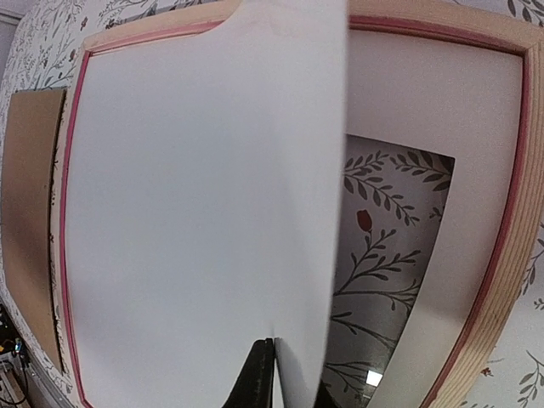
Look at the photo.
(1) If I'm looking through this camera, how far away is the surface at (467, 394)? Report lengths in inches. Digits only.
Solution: 4.0
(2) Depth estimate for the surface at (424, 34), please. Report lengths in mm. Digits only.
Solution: 99
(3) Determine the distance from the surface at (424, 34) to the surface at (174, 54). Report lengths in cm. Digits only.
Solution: 14.4
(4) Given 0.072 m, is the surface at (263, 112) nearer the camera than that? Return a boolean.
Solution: False
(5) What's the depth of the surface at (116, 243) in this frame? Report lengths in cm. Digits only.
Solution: 19.7
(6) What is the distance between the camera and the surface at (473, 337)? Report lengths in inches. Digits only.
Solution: 3.5
